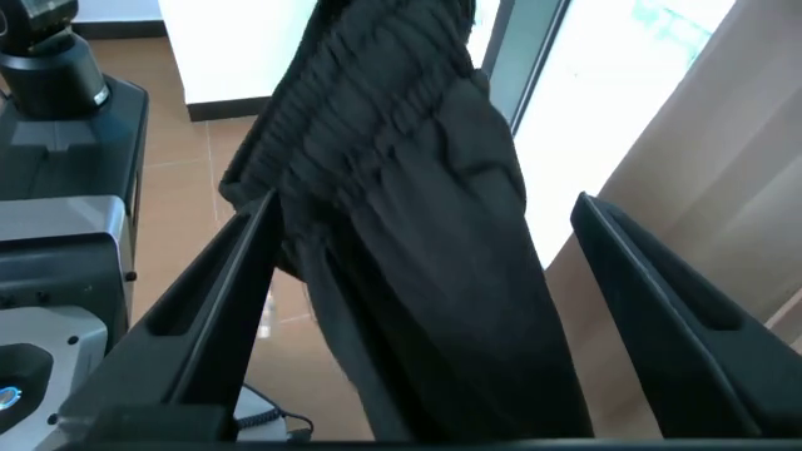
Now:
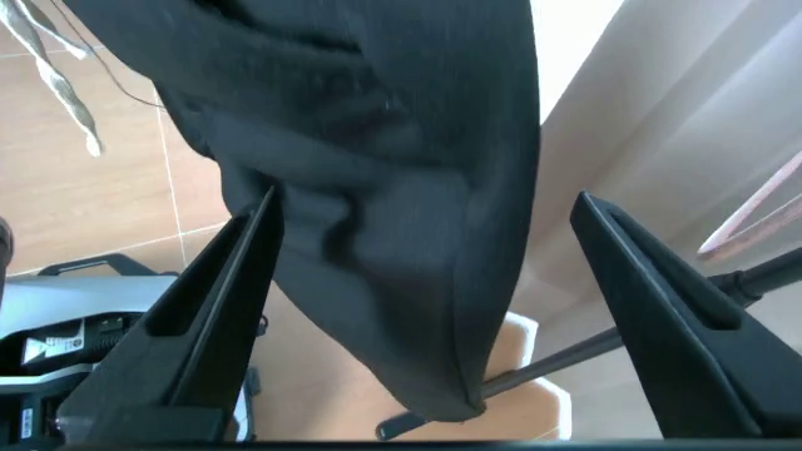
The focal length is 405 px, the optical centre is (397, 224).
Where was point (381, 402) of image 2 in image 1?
out of view
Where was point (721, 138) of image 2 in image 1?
[724, 271]
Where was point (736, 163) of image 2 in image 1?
[741, 293]
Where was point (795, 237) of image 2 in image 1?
out of view
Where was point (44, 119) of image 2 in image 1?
hidden
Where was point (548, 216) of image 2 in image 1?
[575, 325]
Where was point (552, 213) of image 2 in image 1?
[579, 323]
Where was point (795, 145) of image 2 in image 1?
[788, 283]
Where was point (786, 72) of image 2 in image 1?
[767, 223]
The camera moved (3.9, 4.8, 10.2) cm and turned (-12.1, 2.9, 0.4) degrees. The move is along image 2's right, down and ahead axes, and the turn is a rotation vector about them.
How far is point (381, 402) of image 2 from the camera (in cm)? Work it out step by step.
In image 1: out of view, so can't triangulate
Estimated depth ≈ 99.9 cm
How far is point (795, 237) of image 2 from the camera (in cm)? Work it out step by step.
In image 1: out of view, so can't triangulate
Estimated depth ≈ 44.8 cm
